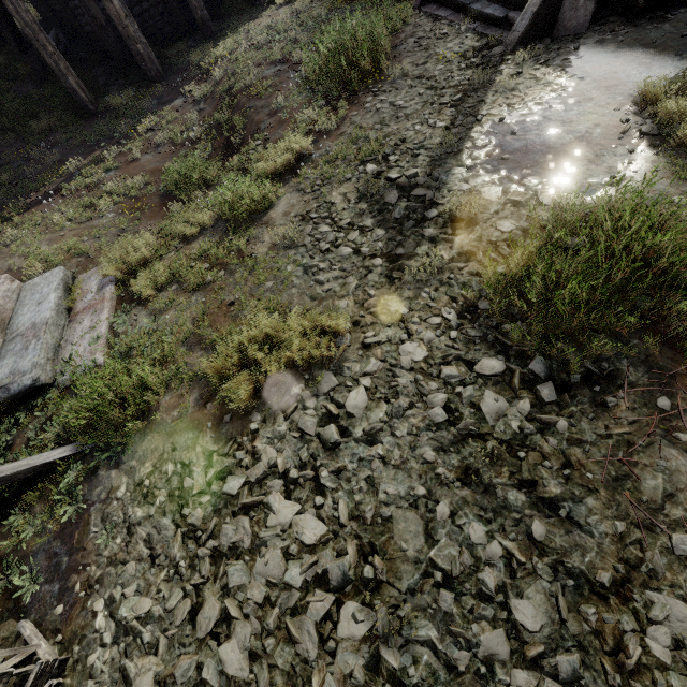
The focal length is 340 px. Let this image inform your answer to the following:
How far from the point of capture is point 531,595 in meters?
2.23

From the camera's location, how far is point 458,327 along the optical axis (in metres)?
3.39

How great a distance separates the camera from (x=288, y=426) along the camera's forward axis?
3.33 meters

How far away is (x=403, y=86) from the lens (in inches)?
248

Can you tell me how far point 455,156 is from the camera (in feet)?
15.8

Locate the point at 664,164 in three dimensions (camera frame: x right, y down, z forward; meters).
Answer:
(3.52, -1.96, 3.76)

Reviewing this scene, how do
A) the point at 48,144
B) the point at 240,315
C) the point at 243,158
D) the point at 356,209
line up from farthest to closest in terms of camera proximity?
1. the point at 48,144
2. the point at 243,158
3. the point at 356,209
4. the point at 240,315

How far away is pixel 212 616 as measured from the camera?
2631mm

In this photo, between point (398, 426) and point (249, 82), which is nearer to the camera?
point (398, 426)

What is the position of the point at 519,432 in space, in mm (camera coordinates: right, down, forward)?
(1400, 706, 2740)

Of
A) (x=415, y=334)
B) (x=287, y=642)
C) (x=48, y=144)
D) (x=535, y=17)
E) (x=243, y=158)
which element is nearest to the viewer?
(x=287, y=642)

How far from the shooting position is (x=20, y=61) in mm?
13672

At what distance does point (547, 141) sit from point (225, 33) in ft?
40.6

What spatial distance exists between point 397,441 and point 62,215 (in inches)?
350

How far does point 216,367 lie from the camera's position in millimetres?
3750

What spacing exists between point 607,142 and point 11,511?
7.91m

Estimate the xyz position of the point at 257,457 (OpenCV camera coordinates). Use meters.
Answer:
(-0.81, 1.07, 3.21)

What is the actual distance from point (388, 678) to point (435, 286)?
10.7 feet

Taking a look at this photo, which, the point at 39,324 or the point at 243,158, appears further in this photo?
the point at 243,158

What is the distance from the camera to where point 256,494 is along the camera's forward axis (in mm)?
3068

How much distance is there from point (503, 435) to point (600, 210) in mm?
2269

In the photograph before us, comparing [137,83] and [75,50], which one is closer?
[137,83]

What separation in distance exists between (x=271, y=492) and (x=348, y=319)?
182 centimetres
